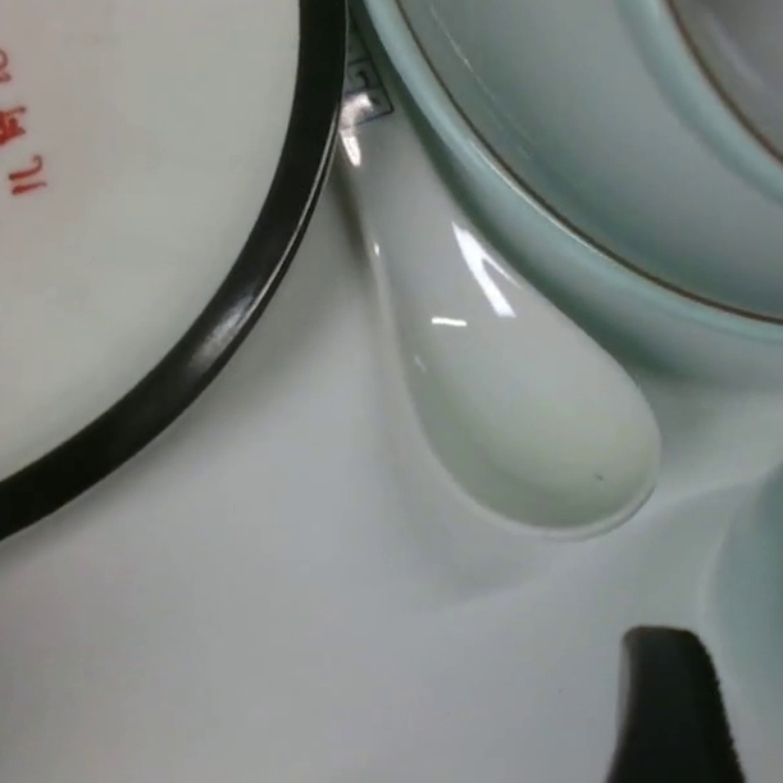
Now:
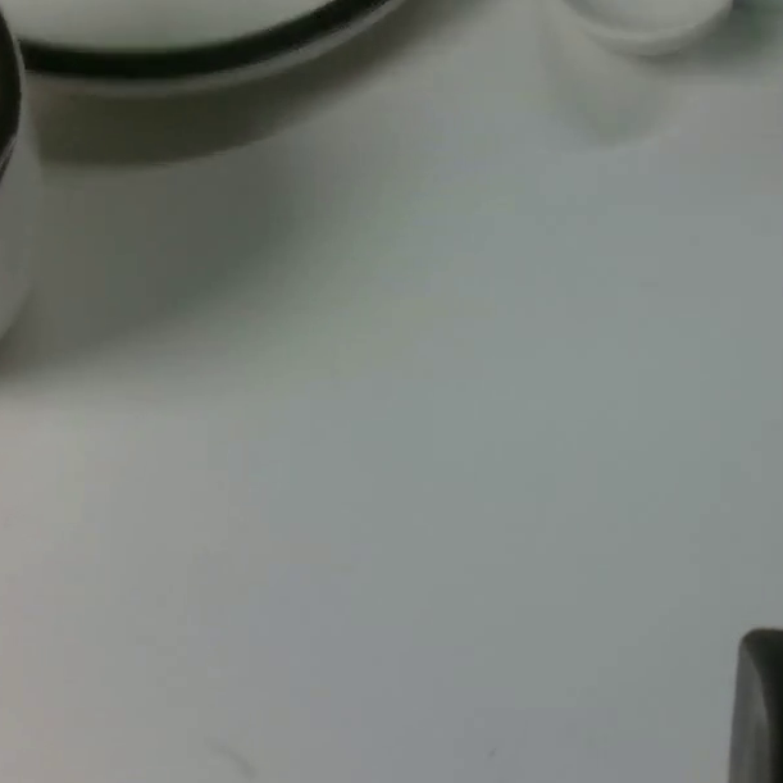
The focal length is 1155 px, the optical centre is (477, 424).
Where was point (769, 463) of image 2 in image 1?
out of view
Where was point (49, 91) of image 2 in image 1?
out of view
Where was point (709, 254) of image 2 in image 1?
hidden
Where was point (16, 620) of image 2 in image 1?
out of view
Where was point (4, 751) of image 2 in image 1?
out of view
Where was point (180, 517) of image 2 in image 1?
out of view
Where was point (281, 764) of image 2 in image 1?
out of view
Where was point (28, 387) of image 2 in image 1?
out of view
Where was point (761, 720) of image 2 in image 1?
on the gripper
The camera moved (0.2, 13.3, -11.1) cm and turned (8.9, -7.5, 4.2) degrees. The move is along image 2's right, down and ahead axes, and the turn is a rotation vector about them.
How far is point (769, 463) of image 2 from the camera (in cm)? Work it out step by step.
In image 1: out of view, so can't triangulate
Estimated depth ≈ 29.1 cm
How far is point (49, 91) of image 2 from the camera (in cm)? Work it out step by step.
In image 1: out of view, so can't triangulate
Estimated depth ≈ 28.8 cm
